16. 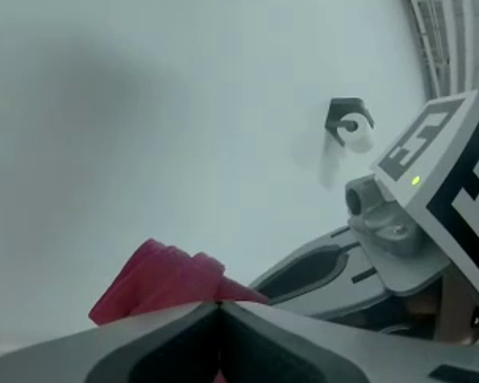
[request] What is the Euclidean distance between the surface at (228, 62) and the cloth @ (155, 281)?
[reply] Approximately 40.6 cm.
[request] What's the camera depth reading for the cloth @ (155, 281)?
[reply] Approximately 13.0 cm.
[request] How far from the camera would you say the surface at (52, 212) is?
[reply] Approximately 26.0 cm.
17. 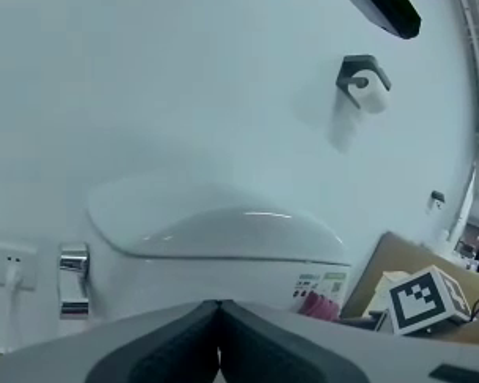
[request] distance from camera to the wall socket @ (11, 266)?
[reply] Approximately 32.4 cm.
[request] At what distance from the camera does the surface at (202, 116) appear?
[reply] Approximately 45.9 cm.
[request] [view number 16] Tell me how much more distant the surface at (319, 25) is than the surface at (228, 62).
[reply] Approximately 19.0 cm.
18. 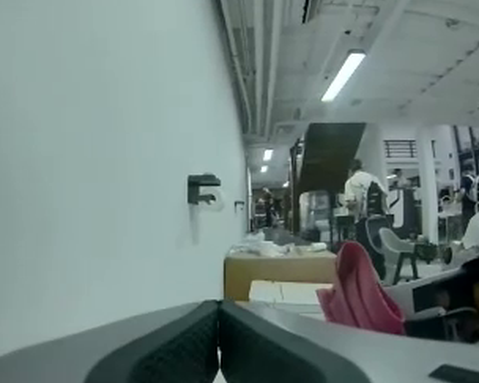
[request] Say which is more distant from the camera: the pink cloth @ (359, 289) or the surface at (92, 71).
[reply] The surface at (92, 71).
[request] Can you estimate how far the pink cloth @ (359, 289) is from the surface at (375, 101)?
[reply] Approximately 445.9 cm.
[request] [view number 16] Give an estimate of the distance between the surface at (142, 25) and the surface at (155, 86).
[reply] Approximately 9.4 cm.
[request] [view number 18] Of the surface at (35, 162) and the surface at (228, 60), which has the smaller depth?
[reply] The surface at (35, 162).
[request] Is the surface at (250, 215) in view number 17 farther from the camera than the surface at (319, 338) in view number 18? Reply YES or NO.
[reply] YES.
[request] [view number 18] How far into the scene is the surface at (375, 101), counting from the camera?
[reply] Approximately 368.2 cm.
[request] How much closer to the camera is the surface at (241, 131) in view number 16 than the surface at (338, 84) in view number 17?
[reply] 19.0 cm.
